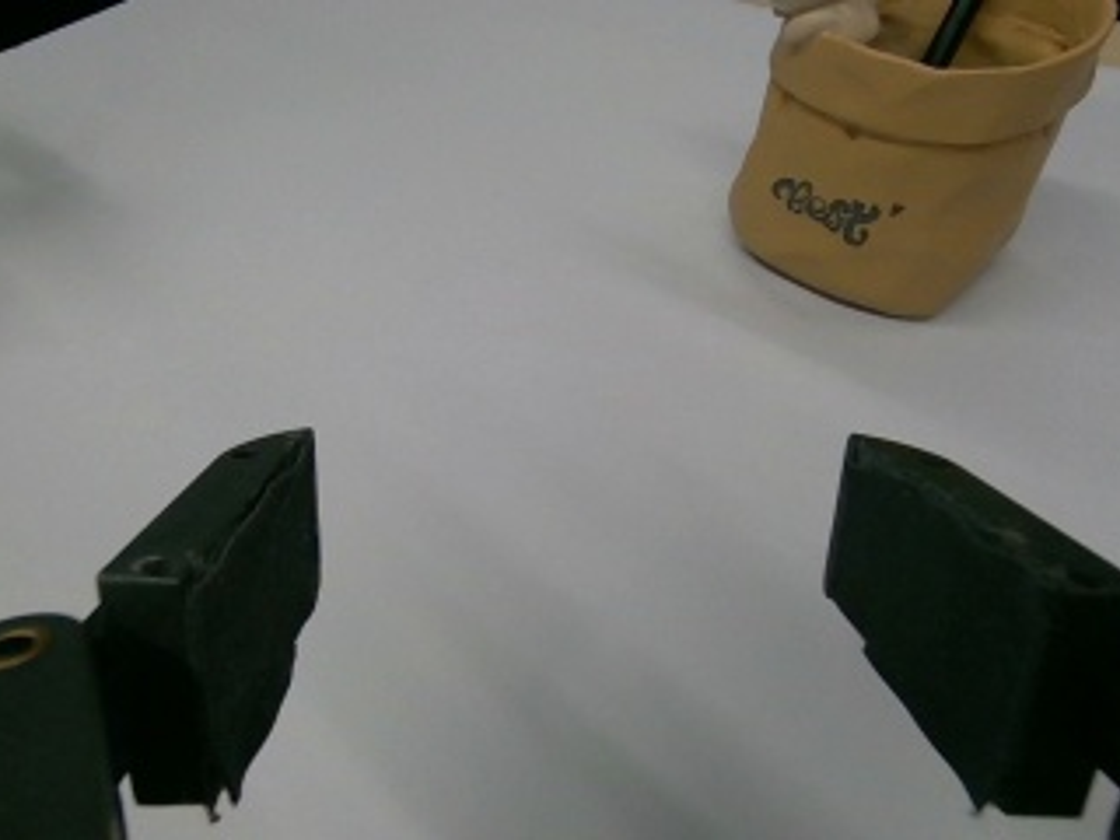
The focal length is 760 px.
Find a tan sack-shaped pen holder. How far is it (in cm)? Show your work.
Location: (901, 148)
Edges: (771, 78), (1039, 173)
Apparent span = √((1039 − 771)² + (173 − 78)²) = 284 px
True span ≈ 7.4 cm
Depth = focal length × true span ÷ apparent span = 760 × 7.4 ÷ 284 = 19.8 cm
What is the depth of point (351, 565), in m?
0.200
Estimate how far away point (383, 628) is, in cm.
18.6
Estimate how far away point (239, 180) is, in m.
0.345
